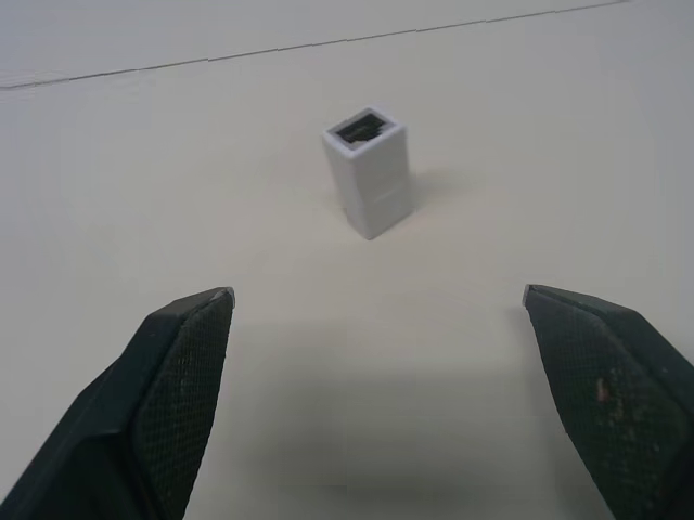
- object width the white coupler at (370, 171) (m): 0.023
